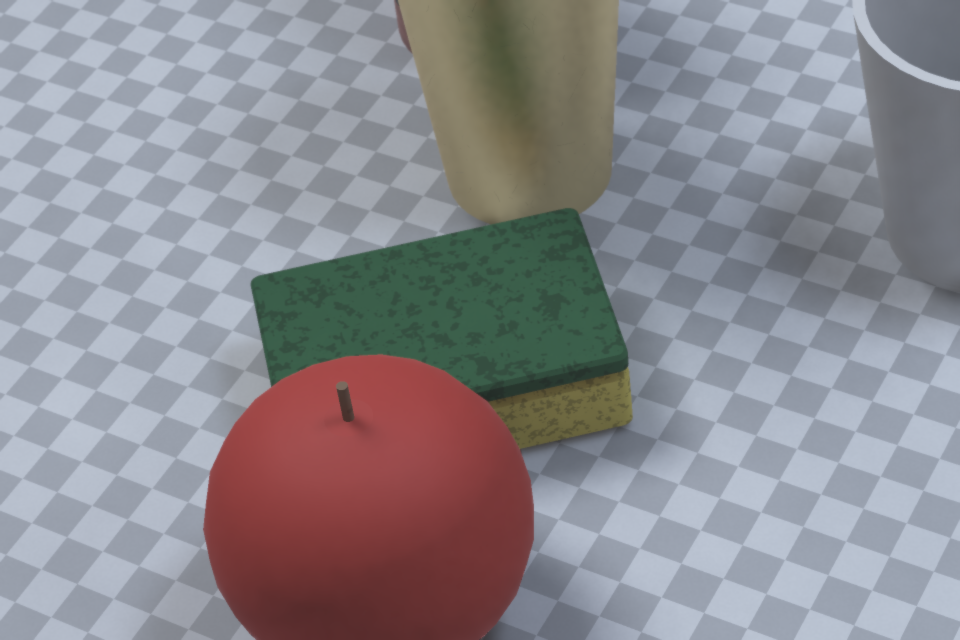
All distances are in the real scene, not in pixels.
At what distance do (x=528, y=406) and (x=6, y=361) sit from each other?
14.6 centimetres

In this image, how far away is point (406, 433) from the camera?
1.610ft

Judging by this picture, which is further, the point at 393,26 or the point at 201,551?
the point at 393,26

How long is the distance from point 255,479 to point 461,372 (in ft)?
0.26

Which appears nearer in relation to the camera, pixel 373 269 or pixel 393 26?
pixel 373 269

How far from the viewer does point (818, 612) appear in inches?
20.84

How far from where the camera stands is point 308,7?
70.2 centimetres

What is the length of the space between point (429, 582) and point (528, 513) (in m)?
0.03

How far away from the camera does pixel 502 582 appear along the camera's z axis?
0.50m

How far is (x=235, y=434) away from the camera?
1.664 ft

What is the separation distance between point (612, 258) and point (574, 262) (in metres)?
0.04

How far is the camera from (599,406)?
56.5 centimetres

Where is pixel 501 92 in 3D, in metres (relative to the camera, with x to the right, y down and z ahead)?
(0.005, -0.057, 0.585)

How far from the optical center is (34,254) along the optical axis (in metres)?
0.64

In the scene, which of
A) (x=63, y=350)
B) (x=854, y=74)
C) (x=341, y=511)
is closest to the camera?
(x=341, y=511)

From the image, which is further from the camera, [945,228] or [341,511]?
[945,228]

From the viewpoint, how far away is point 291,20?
0.70 m

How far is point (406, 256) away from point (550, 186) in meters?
0.05

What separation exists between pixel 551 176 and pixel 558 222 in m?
0.03

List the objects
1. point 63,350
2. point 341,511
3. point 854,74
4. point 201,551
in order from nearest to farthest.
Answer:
point 341,511
point 201,551
point 63,350
point 854,74

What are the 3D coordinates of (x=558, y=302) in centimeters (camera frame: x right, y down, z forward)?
(1.9, -0.4, 56.9)

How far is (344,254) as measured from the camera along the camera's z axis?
2.054ft

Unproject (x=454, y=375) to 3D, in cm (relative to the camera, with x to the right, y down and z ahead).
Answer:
(-0.6, 1.3, 55.5)
